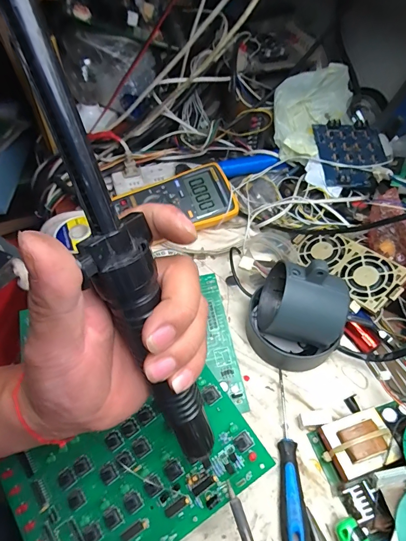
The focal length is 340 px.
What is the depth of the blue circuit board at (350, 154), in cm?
52.4
